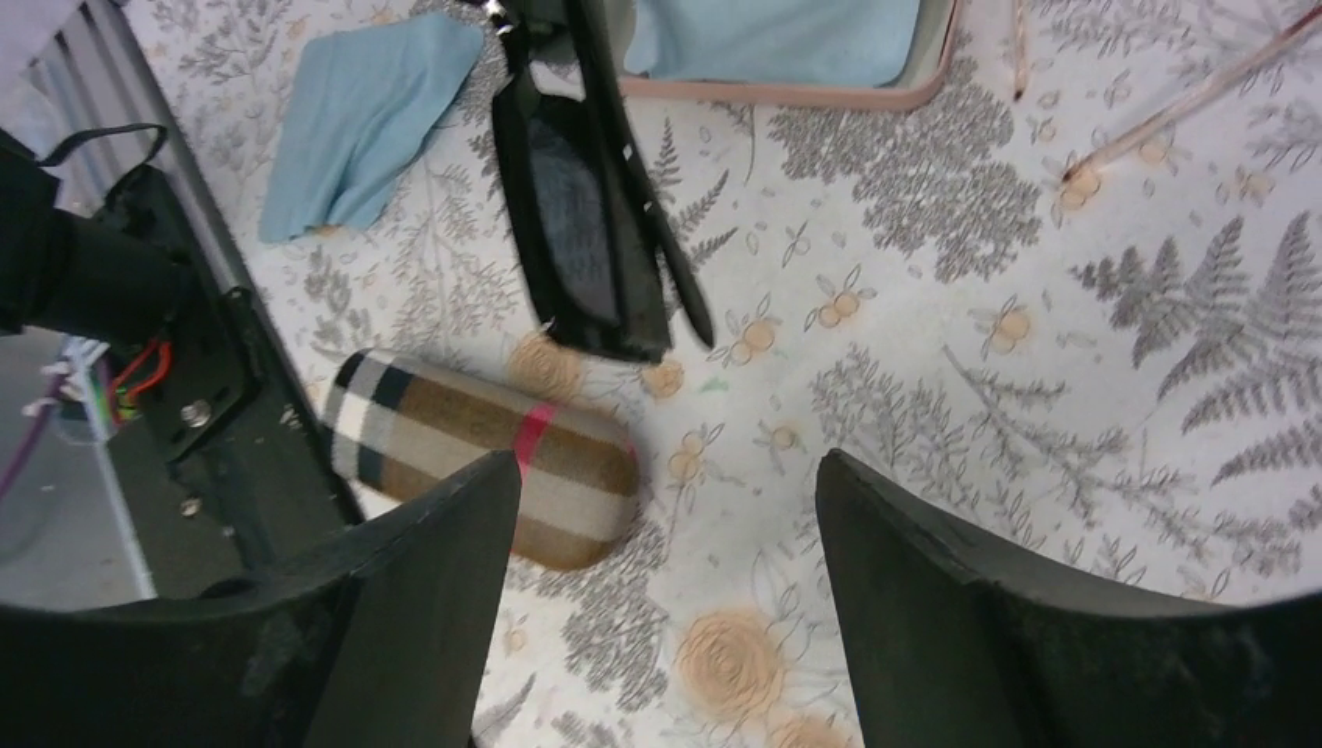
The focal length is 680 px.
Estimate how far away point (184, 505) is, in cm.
35.7
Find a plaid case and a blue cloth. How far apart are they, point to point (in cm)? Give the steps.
Plaid case: at (415, 419), depth ≈ 27.6 cm
Blue cloth: at (828, 42), depth ≈ 28.2 cm
Gap in the image plane ≈ 23.3 cm
Depth gap = 28.2 - 27.6 = 0.6 cm
Total distance = √(gap in the image plane² + depth gap²) = √(23.3² + 0.6²) = 23.3 cm
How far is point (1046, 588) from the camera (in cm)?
7.4
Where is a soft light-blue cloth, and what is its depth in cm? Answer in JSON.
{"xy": [378, 78], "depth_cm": 38.2}
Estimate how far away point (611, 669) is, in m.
0.27
